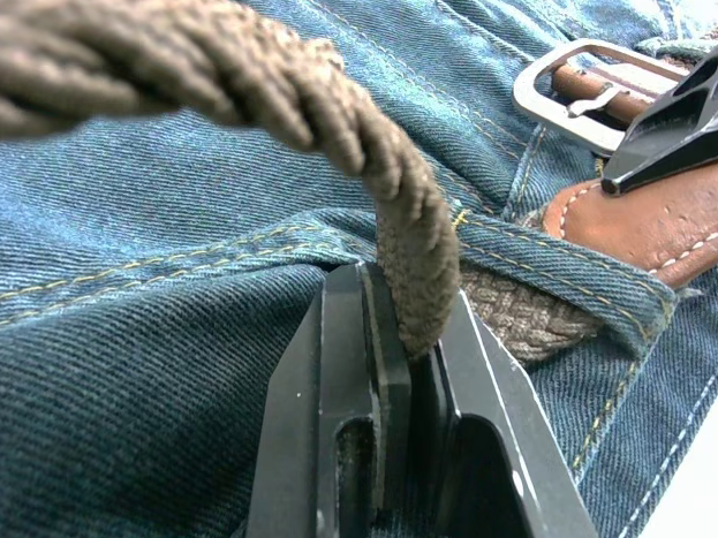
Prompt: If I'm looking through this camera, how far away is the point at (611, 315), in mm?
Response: 87 mm

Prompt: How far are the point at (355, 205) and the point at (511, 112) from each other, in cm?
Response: 6.3 cm

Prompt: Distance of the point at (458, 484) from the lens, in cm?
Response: 6.0 cm

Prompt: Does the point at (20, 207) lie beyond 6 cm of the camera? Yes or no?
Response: yes

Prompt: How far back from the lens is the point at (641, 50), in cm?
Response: 18.5 cm

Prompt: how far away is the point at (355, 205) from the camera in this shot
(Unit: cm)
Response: 11.6 cm

